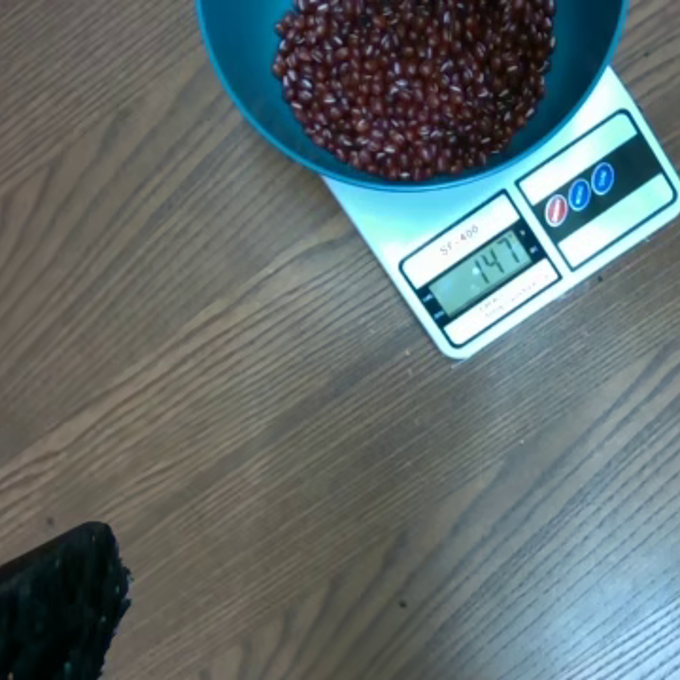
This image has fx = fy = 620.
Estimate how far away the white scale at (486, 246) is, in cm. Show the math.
Actual span ≈ 15.3 cm
Edge pixels: (389, 274), (637, 108)
Apparent span = √((637 - 389)² + (274 - 108)²) = 298 px
Depth = focal length · actual span / apparent span = 620 · 15.3 / 298 = 31.8 cm
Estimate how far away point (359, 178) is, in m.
0.258
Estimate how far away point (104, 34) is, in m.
0.341
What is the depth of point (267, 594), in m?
0.351
